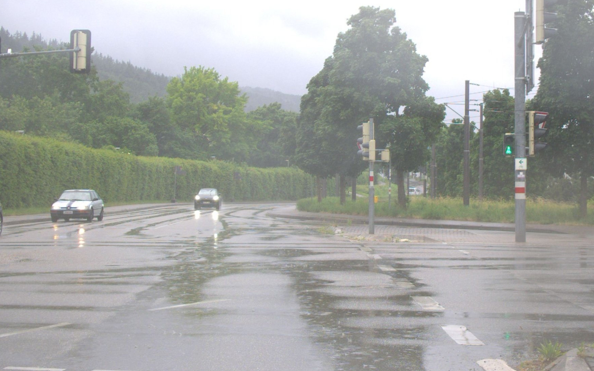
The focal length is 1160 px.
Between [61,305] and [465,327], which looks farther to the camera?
[61,305]

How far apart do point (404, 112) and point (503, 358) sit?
44.3 metres

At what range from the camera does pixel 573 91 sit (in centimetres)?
4402

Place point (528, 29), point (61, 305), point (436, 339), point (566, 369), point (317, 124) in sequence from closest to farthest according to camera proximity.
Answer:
point (566, 369) → point (436, 339) → point (61, 305) → point (528, 29) → point (317, 124)

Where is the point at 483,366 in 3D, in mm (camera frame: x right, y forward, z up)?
(1527, 9516, -1471)

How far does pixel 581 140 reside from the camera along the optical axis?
4419cm

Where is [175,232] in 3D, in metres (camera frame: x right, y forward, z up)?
(-3.59, 34.20, -1.38)

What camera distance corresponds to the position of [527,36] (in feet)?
100

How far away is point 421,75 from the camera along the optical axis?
5130cm

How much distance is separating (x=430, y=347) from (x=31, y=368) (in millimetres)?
3620

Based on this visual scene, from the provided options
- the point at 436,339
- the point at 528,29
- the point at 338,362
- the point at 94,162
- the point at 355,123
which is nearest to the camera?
the point at 338,362

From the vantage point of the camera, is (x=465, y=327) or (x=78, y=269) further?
(x=78, y=269)

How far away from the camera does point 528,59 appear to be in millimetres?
30519

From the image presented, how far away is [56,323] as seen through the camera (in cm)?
1232

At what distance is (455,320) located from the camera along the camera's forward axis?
12.8 meters

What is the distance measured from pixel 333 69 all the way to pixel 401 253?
40168mm

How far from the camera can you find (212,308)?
1352 cm

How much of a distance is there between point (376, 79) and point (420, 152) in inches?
150

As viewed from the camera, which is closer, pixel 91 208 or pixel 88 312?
pixel 88 312

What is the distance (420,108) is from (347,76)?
14.9ft

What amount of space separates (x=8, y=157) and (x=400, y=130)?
1844 centimetres

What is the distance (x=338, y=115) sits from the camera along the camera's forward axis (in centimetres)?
5223

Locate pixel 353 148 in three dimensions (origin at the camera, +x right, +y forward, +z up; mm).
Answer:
(2583, 52790, 1664)
